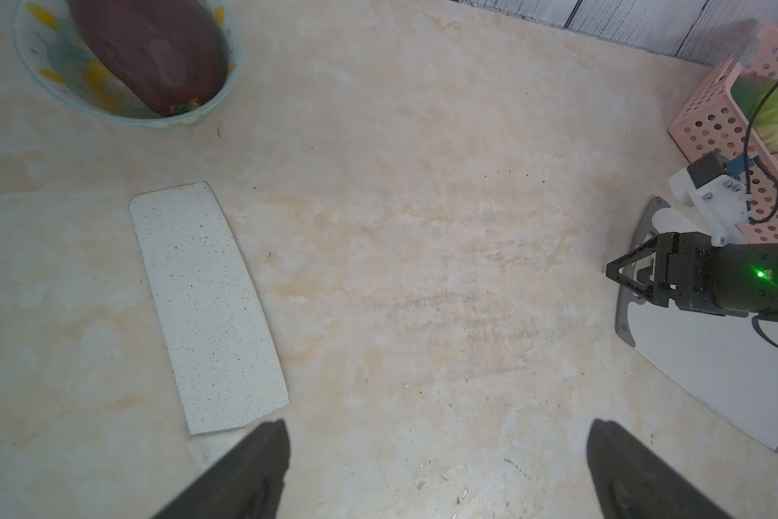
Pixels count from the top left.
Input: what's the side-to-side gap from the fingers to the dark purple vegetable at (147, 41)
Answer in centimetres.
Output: 17.1 centimetres left
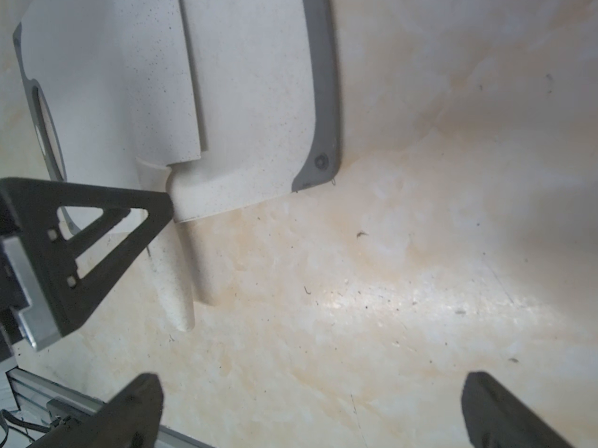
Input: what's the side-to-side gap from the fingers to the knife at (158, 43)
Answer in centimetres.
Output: 10.4 centimetres left
